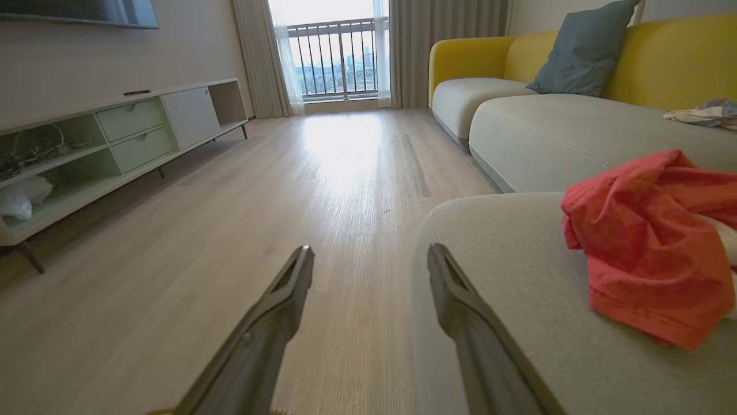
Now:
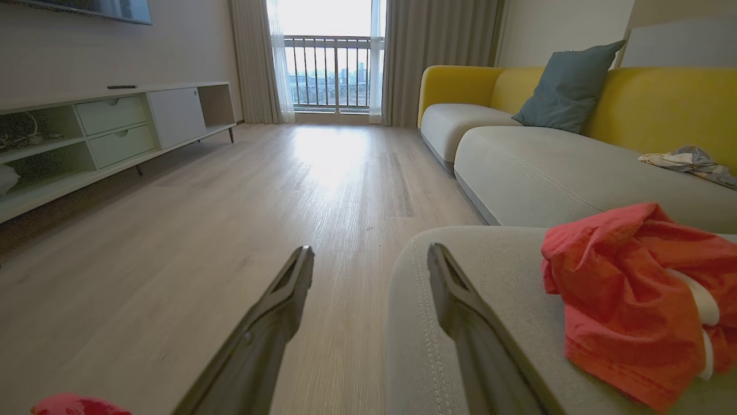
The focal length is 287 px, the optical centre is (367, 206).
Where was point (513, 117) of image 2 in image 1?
[528, 86]
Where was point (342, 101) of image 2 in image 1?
[350, 88]
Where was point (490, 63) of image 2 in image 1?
[501, 32]
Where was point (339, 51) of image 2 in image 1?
[344, 36]
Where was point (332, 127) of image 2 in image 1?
[342, 115]
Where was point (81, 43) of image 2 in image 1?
[93, 53]
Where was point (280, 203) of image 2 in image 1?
[297, 193]
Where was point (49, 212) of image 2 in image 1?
[82, 218]
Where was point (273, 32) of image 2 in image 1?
[276, 24]
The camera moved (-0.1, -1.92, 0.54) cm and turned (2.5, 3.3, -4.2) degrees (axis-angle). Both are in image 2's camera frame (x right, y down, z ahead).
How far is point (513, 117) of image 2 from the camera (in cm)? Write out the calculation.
In image 1: (528, 86)
Lens distortion: small
Corrected for the turn = (528, 86) rotated by (-2.5, -3.3, 4.2) degrees = (512, 115)
Parallax in y = 115 - 117 = -2 px, too small to triangulate
Depth by eye ≈ 170.3 cm
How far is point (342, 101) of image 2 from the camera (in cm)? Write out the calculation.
In image 1: (350, 88)
Lens distortion: small
Corrected for the turn = (350, 88) rotated by (-2.5, -3.3, 4.2) degrees = (342, 100)
Parallax in y = 100 - 101 = -1 px, too small to triangulate
Depth by eye ≈ 352.3 cm
